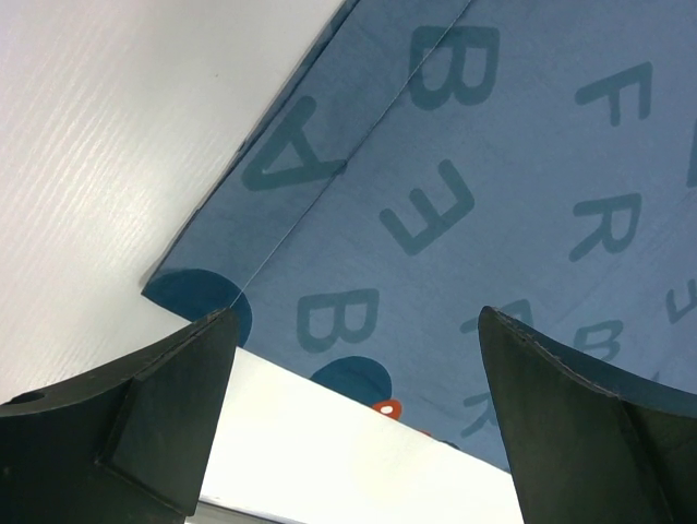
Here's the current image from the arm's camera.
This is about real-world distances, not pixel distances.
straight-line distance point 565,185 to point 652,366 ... 23.0 cm
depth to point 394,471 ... 36.9 cm
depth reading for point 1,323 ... 24.1 cm
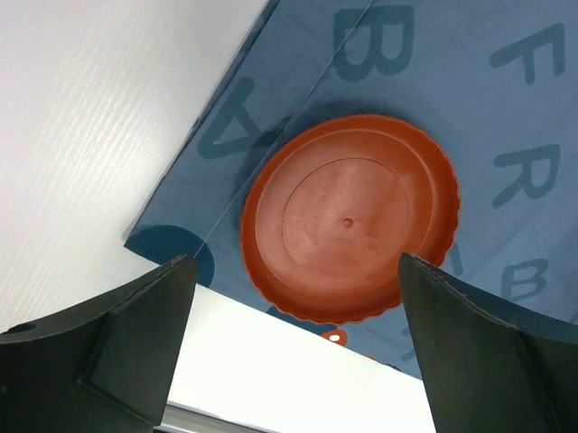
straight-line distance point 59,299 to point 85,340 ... 24.1 cm
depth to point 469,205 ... 29.5 cm
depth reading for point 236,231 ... 26.9 cm
